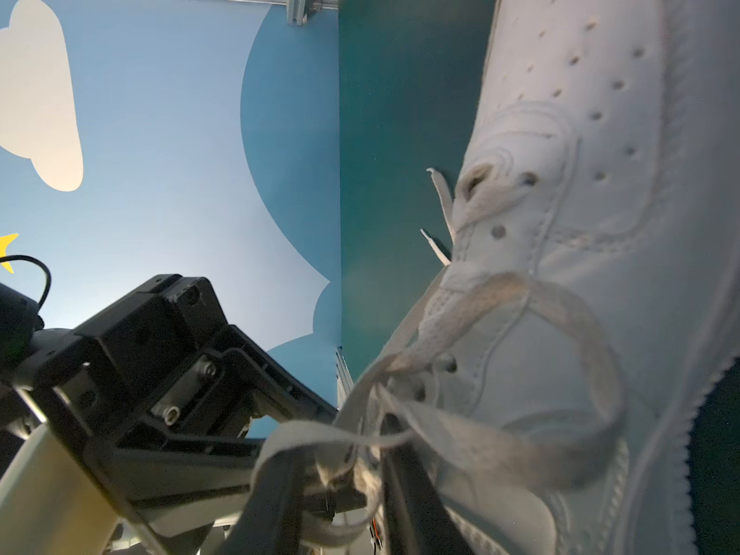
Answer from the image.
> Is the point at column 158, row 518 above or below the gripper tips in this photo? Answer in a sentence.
In the photo, the point at column 158, row 518 is below the gripper tips.
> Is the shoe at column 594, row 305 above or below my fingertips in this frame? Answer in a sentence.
The shoe at column 594, row 305 appears above the fingertips in the frame.
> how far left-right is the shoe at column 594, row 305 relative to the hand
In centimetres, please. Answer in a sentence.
The lateral offset of the shoe at column 594, row 305 from the gripper fingertips is 6.3 centimetres right.
